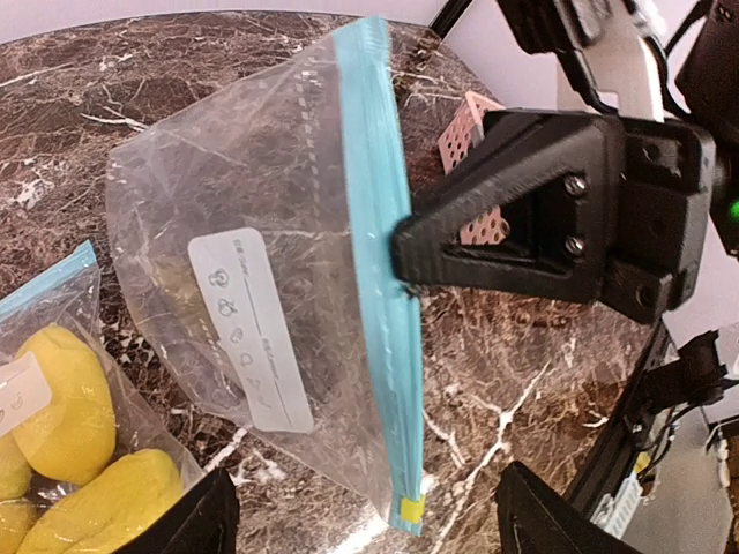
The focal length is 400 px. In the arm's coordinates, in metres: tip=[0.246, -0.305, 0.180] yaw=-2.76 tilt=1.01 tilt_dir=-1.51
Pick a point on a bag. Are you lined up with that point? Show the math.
Bag: pixel (94, 468)
Going straight down, the gripper lands at: (248, 481)
Error right in the picture ≈ -0.091 m
Error up in the picture ≈ -0.004 m
Picture right, in the arm's axes = (cos(yaw), sin(yaw)) = (cos(-2.76), sin(-2.76)) = (-0.928, -0.372)
Picture up, in the arm's axes = (-sin(yaw), cos(yaw)) = (0.372, -0.928)
Move = error right × picture right + error up × picture up = -0.091 × (-0.928, -0.372) + (-0.004) × (0.372, -0.928) = (0.083, 0.038) m
Goal = tip + move = (0.246, -0.305) + (0.083, 0.038) = (0.329, -0.267) m
Length of the move = √(0.083² + 0.038²) = 0.091 m
Lined up (within 0.02 m)? 0.091 ≥ 0.02, so no
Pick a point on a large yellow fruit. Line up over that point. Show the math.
Large yellow fruit: pixel (67, 441)
Going straight down, the gripper lands at: (248, 481)
Error right in the picture ≈ -0.105 m
Error up in the picture ≈ 0.005 m
Picture right, in the arm's axes = (cos(yaw), sin(yaw)) = (cos(-2.76), sin(-2.76)) = (-0.928, -0.372)
Picture up, in the arm's axes = (-sin(yaw), cos(yaw)) = (0.372, -0.928)
Move = error right × picture right + error up × picture up = -0.105 × (-0.928, -0.372) + 0.005 × (0.372, -0.928) = (0.099, 0.034) m
Goal = tip + move = (0.246, -0.305) + (0.099, 0.034) = (0.345, -0.271) m
Length of the move = √(0.099² + 0.034²) = 0.105 m
Lined up to begin with (within 0.02 m)? 0.105 ≥ 0.02, so no
